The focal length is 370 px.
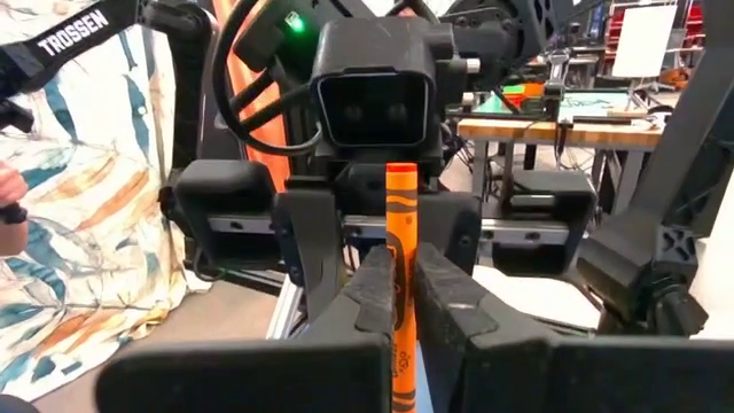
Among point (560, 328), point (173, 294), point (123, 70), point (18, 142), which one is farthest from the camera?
point (173, 294)

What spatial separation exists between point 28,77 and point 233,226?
41.1 centimetres

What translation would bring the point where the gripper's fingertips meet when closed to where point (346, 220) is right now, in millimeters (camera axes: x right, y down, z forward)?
(-19, -11, 61)

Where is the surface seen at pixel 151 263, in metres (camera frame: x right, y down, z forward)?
(-1.051, 0.285, 1.821)

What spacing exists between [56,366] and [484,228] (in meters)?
2.00

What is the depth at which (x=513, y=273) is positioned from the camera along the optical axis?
0.18 meters

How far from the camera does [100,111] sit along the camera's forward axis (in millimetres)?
1541

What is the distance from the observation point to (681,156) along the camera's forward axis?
318 millimetres

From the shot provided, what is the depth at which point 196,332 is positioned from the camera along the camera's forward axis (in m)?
1.69

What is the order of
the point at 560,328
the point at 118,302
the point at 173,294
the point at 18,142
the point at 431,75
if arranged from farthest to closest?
the point at 173,294
the point at 118,302
the point at 18,142
the point at 560,328
the point at 431,75

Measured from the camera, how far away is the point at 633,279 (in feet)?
1.06

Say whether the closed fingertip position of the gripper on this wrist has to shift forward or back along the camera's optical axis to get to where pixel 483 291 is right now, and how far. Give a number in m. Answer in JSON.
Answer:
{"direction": "back", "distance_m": 0.034}

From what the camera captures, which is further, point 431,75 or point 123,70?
point 123,70

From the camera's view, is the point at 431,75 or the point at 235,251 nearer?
the point at 431,75

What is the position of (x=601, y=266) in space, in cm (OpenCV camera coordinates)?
(22.4, 5.9, 35.4)

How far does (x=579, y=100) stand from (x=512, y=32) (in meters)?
2.05

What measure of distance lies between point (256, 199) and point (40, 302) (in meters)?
1.82

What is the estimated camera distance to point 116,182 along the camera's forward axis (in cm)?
163.2

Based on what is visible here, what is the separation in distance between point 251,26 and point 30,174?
67.28 inches

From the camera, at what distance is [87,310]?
1.61 metres

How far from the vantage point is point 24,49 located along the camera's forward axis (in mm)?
403

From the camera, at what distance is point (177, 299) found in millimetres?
1908

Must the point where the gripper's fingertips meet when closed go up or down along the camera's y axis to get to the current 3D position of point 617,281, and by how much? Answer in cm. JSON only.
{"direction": "down", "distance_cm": 5.1}

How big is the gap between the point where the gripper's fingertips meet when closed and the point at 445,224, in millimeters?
45

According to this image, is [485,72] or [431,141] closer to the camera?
[431,141]

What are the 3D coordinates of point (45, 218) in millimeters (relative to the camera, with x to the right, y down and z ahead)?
(-1262, 53, 1454)

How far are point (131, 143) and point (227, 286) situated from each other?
84.6 centimetres
